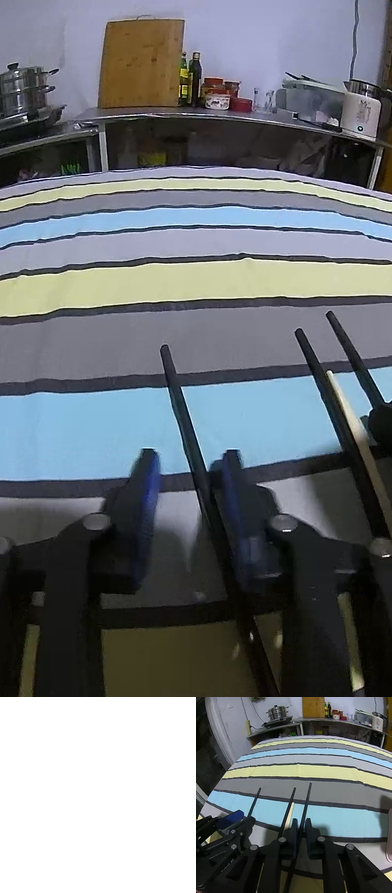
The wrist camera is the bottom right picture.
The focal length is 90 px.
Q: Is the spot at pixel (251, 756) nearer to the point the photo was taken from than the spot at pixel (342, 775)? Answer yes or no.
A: No
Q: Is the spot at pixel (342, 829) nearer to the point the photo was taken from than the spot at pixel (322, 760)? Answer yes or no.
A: Yes
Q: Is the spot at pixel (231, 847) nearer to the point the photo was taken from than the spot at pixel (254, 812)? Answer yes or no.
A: Yes
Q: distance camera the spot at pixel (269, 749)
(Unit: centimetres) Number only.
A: 32
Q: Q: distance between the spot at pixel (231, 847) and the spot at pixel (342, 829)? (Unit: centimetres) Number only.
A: 14
